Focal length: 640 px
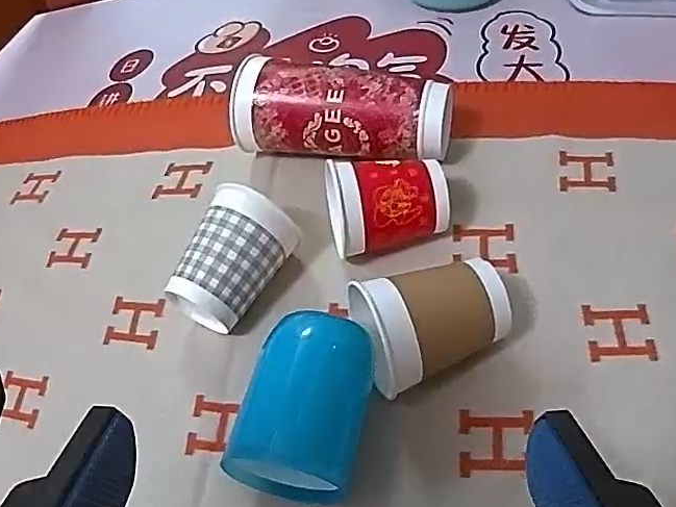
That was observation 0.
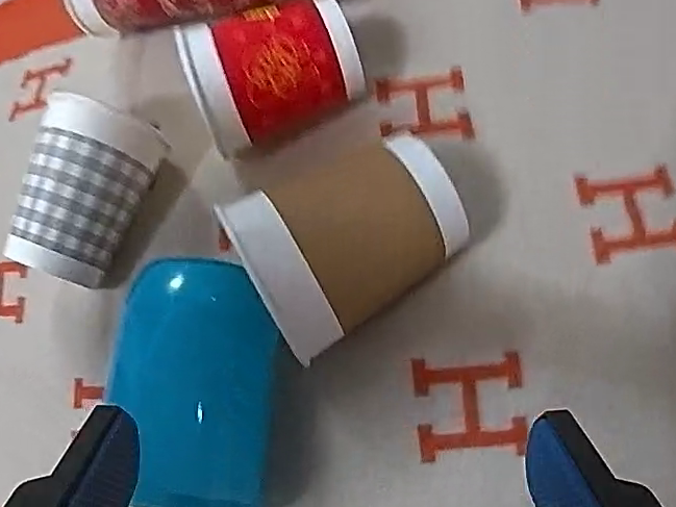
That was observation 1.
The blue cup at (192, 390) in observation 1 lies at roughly 9.1in from the camera.
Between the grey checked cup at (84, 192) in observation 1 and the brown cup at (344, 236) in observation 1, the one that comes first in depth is the brown cup.
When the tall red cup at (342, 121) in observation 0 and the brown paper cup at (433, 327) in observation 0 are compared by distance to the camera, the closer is the brown paper cup.
